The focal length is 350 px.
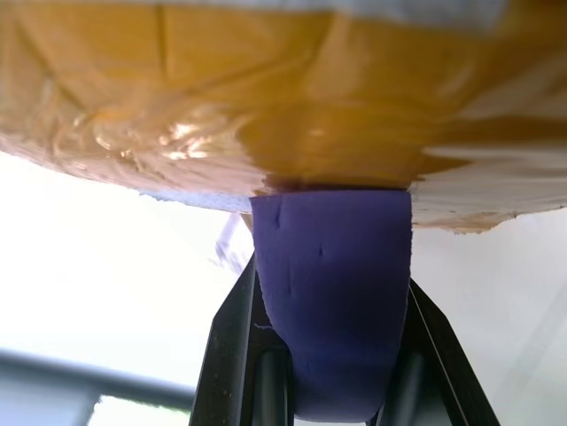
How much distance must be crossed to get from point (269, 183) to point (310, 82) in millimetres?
24

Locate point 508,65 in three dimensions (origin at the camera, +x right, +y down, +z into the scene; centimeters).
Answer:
(2.5, -1.6, 3.8)

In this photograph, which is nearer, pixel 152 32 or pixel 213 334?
pixel 152 32

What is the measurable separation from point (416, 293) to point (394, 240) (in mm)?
23

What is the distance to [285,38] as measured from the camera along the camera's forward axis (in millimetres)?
37

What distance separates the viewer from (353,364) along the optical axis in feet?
0.203

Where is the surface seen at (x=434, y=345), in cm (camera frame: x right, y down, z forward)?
(2.8, 2.4, 6.4)

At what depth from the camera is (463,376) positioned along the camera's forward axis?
60 millimetres

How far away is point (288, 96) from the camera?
0.144 ft

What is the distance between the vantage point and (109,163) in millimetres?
74

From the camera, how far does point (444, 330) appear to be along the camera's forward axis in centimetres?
6.6

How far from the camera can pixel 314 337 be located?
0.199 ft

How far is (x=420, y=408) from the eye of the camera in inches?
2.39

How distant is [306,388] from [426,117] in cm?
5.1

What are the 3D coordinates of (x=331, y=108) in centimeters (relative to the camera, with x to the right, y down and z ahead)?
(0.6, -1.4, 4.5)

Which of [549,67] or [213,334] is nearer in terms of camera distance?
[549,67]

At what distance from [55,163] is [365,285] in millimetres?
71

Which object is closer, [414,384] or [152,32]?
[152,32]

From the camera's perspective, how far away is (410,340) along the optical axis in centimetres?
6.5
